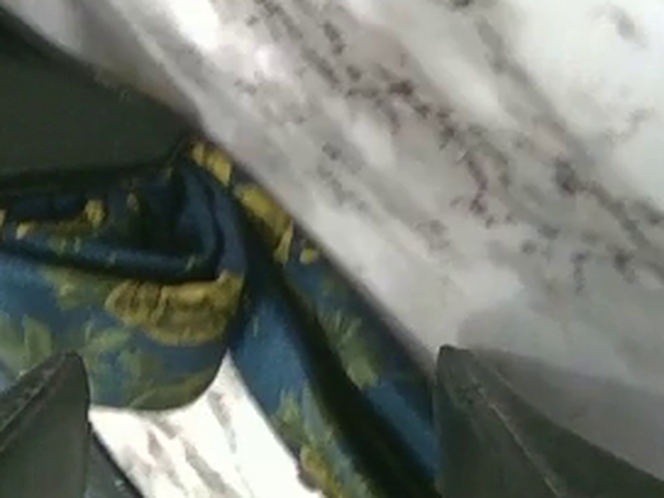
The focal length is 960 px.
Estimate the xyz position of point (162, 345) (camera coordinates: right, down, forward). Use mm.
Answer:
(-29, 17, 165)

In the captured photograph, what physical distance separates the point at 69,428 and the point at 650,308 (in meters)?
0.08

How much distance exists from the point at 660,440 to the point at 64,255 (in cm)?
9.7

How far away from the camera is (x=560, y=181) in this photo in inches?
4.67

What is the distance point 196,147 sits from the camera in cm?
17.7

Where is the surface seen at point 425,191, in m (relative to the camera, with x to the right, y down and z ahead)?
(0.013, -0.008, 0.139)

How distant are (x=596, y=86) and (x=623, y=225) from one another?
1.8cm

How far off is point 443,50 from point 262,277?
64 mm

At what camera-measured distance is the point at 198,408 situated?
0.855 ft

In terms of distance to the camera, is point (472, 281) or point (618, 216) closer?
point (618, 216)

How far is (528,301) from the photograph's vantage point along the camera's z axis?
134 mm

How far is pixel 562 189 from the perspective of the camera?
11.9 centimetres

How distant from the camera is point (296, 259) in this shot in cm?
16.8

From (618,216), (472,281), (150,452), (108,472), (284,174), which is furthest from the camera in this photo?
(108,472)

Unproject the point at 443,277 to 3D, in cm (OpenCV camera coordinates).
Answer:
(1.7, 0.4, 14.6)

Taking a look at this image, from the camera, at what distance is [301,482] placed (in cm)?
23.1

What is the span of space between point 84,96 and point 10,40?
1.8cm

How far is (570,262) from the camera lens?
0.408ft

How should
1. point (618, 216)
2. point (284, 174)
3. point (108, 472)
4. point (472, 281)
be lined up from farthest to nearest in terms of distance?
point (108, 472)
point (284, 174)
point (472, 281)
point (618, 216)

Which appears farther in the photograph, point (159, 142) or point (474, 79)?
point (159, 142)

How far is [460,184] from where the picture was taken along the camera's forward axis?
0.436 ft

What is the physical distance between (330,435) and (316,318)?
0.069ft
